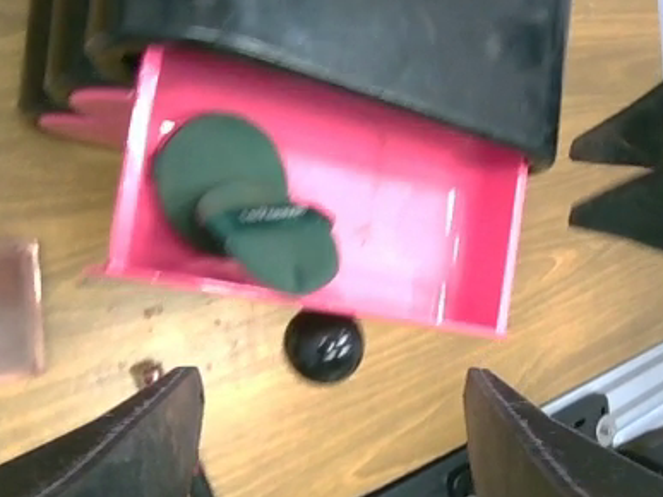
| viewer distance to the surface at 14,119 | 0.335 m |
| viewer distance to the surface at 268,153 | 0.252 m |
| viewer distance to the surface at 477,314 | 0.296 m |
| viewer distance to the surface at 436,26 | 0.238 m |
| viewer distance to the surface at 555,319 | 0.565 m |
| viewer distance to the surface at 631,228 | 0.330 m |
